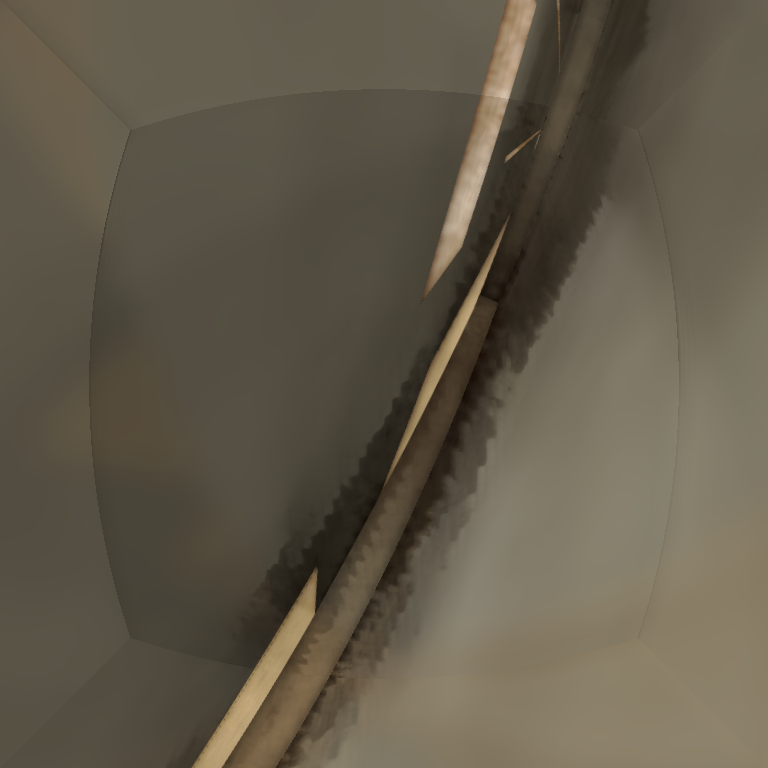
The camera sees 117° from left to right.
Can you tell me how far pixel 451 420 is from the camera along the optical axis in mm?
1829

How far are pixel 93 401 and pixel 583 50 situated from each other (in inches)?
98.77

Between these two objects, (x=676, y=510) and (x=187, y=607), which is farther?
(x=187, y=607)

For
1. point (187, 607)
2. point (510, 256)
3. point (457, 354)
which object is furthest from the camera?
point (510, 256)

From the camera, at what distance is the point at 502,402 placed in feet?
1.851

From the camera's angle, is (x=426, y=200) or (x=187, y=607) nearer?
(x=187, y=607)

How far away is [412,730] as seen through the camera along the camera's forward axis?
0.585 ft

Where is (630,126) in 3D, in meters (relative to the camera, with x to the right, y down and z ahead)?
(0.293, -0.306, 0.304)

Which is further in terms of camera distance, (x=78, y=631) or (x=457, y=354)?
(x=457, y=354)

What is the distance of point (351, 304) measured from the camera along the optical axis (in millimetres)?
192

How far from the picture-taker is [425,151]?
0.603 ft

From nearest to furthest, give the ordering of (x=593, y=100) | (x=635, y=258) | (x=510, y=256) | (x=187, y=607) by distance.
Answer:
(x=187, y=607) < (x=635, y=258) < (x=593, y=100) < (x=510, y=256)

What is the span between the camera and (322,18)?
2.47 inches

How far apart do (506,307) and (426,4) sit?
1.477 meters

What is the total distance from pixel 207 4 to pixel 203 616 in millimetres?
247

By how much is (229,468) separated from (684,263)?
23.1 centimetres

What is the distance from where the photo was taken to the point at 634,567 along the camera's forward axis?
98 millimetres

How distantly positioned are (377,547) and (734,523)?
1418 mm

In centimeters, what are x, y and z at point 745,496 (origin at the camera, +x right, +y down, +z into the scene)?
(9.5, 2.9, 6.2)

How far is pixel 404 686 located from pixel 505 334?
92.2 cm

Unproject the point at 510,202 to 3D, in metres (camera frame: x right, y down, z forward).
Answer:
(0.535, -0.768, 1.400)

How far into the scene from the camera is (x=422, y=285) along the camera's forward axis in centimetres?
35.5

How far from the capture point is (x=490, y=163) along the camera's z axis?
1.399 ft
